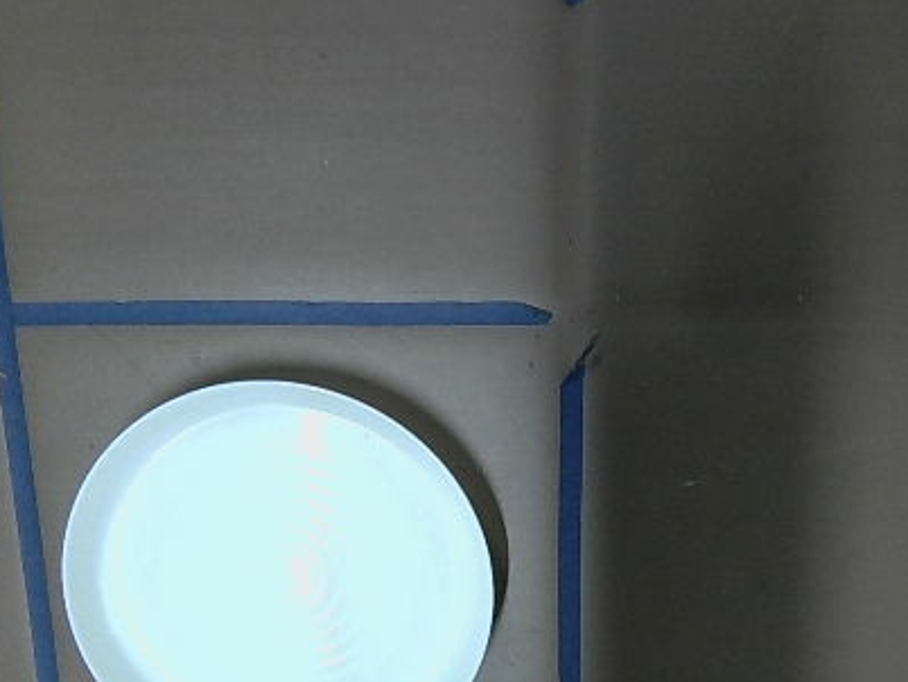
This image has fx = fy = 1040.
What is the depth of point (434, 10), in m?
0.40
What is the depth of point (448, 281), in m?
0.43
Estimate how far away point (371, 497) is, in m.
0.45
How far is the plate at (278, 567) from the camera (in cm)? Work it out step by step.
Real size: about 18.6 cm
Opposite edges: (68, 610), (486, 550)
Apparent size = sqrt((486 - 68)^2 + (610 - 550)^2) = 422 px
Depth = focal length * real size / apparent size = 1040 * 18.6 / 422 = 45.8 cm
